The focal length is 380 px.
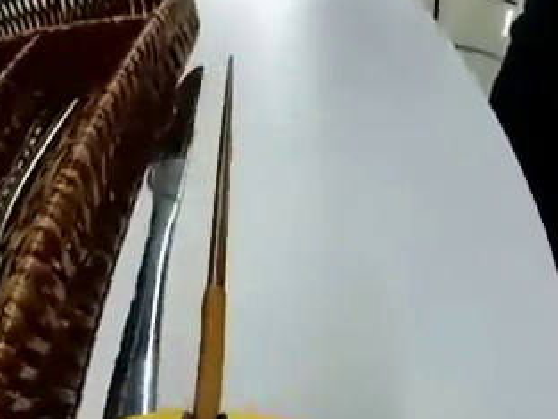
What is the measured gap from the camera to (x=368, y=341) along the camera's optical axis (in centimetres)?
13.0

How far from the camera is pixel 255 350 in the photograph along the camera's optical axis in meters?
0.126

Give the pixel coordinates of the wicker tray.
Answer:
[63,284]

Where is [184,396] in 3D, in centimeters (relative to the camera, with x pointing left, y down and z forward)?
(3.0, 6.4, 11.3)

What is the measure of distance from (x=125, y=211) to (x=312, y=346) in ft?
0.322

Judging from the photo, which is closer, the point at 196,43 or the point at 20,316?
the point at 20,316

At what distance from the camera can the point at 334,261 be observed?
5.94 inches

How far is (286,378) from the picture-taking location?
12.0cm

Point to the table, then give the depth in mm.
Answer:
[366, 159], 188 mm

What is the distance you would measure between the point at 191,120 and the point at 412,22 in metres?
0.240

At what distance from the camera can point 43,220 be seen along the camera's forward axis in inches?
3.85

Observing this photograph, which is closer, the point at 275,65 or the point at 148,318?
the point at 148,318

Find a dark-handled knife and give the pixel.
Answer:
(148, 302)

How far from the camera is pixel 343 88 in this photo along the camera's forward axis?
225mm

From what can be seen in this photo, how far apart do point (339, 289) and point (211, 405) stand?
6.5cm

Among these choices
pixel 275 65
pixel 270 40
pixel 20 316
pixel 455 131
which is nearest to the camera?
pixel 20 316

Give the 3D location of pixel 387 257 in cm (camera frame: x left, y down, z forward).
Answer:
(-4.6, 2.0, 15.3)

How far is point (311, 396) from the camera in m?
0.116

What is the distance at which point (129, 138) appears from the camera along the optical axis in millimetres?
154

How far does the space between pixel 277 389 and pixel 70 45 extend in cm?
22.4
